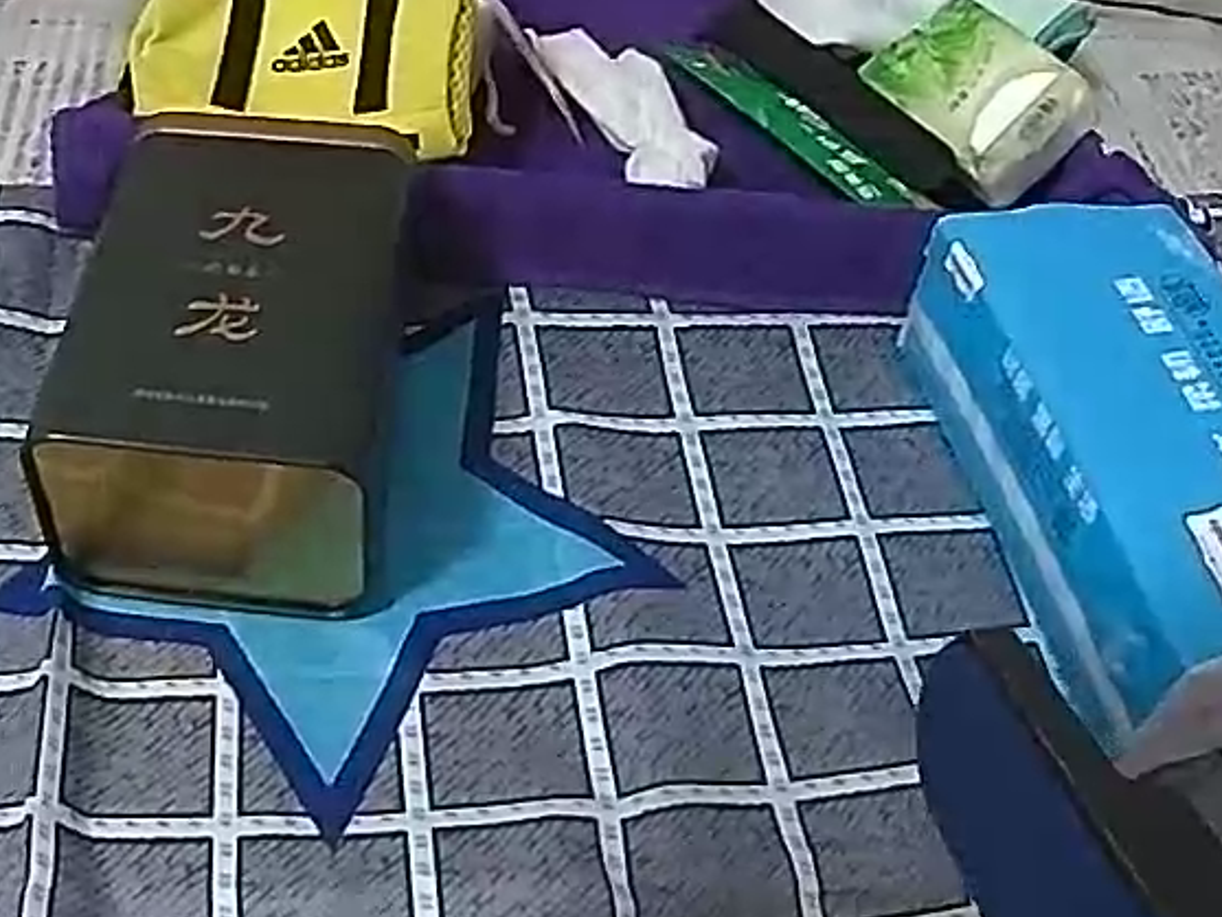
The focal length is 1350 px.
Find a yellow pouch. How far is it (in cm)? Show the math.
Position in the image: (279, 38)
Opposite edges: (141, 11), (480, 63)
Size in the image = √((480 - 141)² + (63 - 11)²) = 343 px
True size ≈ 11.1 cm
Depth = focal length × true size / size in the image = 1350 × 11.1 / 343 = 43.7 cm
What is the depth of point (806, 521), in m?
0.357
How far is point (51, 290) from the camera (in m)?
0.397
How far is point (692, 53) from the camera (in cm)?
49.0
